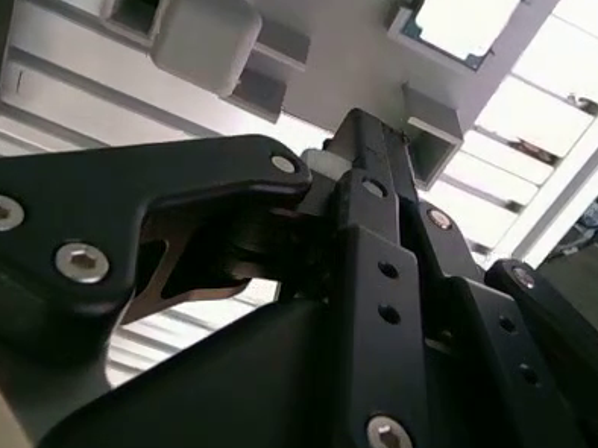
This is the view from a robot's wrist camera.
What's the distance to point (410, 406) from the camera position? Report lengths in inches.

Seen from the camera, point (410, 406) lies at a depth of 3 inches.

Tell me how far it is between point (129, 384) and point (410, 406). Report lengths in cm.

The straight-line distance between point (129, 384) and point (410, 406) is 3 centimetres.

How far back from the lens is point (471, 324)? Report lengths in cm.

Point (471, 324) sits 9 centimetres from the camera.

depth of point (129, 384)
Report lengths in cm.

Point (129, 384) sits 7 centimetres from the camera.

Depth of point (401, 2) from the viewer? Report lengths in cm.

From the lens, point (401, 2) is about 31 centimetres away.

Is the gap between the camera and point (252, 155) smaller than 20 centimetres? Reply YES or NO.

YES

